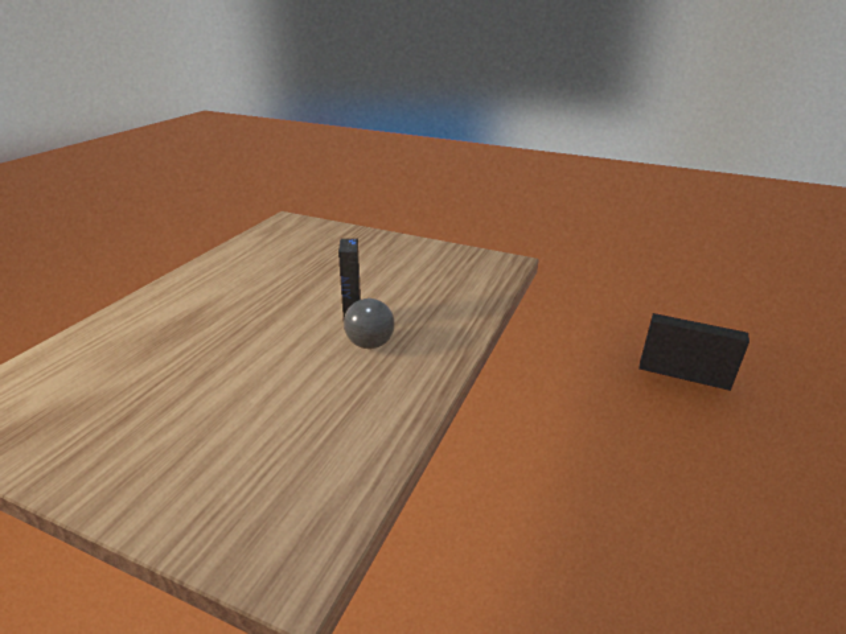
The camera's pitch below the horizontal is 32 deg.
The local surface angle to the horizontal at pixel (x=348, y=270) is 90 deg.
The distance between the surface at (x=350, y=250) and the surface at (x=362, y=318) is 9 cm.
